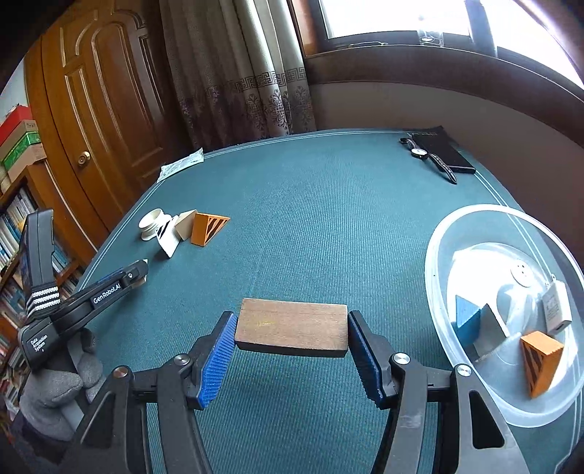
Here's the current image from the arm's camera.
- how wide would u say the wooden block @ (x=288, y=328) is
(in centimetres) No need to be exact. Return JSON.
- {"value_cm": 3}
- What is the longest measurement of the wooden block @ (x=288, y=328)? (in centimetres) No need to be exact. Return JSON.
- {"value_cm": 6}
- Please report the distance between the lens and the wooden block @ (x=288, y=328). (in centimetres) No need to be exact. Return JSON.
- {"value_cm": 11}
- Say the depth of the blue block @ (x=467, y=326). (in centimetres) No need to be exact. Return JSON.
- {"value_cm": 11}
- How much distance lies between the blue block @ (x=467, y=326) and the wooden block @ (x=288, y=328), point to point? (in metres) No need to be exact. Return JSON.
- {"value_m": 0.12}
